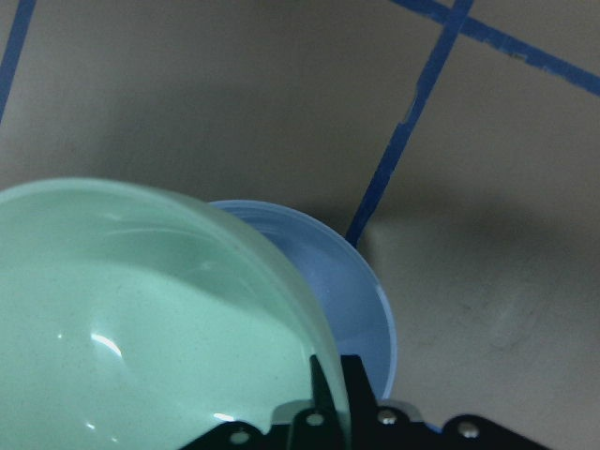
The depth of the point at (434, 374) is 29 cm.
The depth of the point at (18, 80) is 27 cm.
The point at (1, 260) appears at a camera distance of 17 cm.
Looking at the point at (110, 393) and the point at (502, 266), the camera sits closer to the point at (110, 393).
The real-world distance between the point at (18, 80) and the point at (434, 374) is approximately 32 cm.
